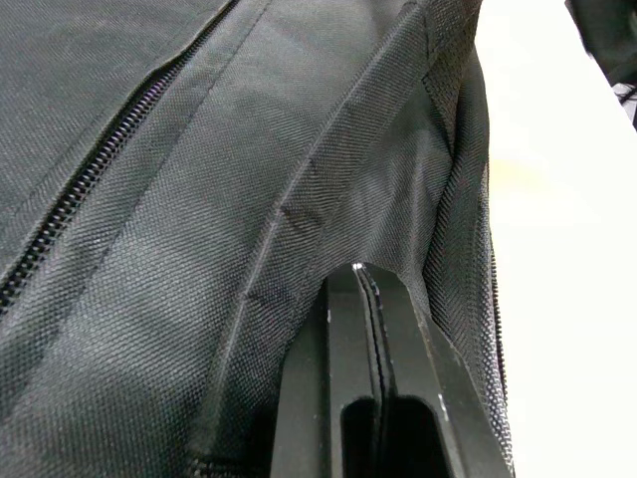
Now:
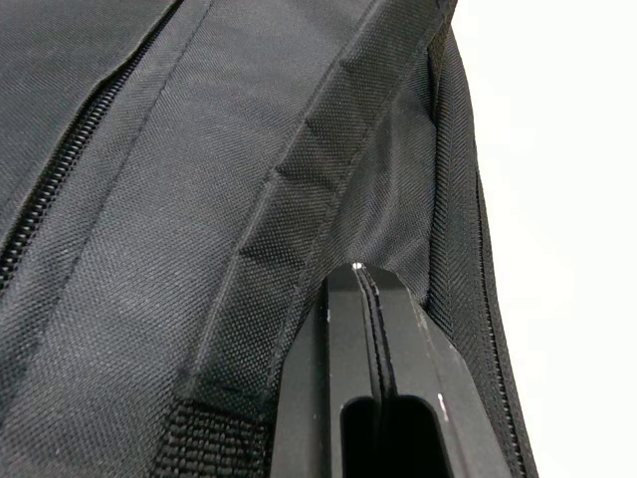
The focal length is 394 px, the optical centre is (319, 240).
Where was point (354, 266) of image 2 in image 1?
on the gripper
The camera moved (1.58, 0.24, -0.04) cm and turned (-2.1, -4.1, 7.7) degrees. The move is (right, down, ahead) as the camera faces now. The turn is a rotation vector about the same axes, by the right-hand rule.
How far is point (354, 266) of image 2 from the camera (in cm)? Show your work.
Match in image 1: it moves with the camera, so can't triangulate
Depth ≈ 8.5 cm
